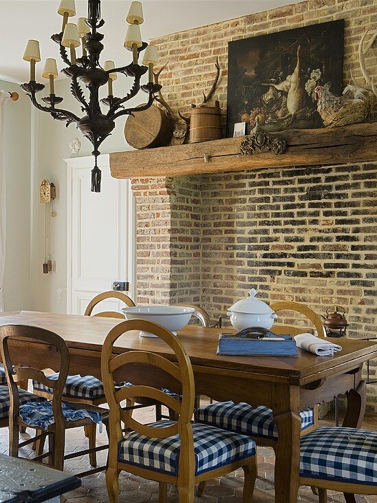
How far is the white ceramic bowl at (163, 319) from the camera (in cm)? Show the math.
Edge pixels: (122, 313), (195, 313)
Physical span ~ 35.4 cm
Span in pixels = 195 - 122 = 73 px
Focal length ~ 630 px
Distance from the camera = focal length * physical span / span in pixels = 630 * 35.4 / 73 = 305.5 cm
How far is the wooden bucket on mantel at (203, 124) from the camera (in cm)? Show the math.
Edge pixels: (205, 103), (205, 141)
Physical span ~ 30.5 cm
Span in pixels = 141 - 103 = 38 px
Distance from the camera = focal length * physical span / span in pixels = 630 * 30.5 / 38 = 505.7 cm
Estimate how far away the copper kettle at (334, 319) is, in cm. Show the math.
Edge pixels: (334, 305), (334, 337)
Physical span ~ 22.2 cm
Span in pixels = 337 - 305 = 32 px
Distance from the camera = focal length * physical span / span in pixels = 630 * 22.2 / 32 = 437.1 cm
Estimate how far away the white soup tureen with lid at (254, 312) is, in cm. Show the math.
Edge pixels: (242, 298), (269, 330)
Physical span ~ 19.4 cm
Span in pixels = sqrt((269 - 242)**2 + (330 - 298)**2) = 42 px
Distance from the camera = focal length * physical span / span in pixels = 630 * 19.4 / 42 = 291.0 cm
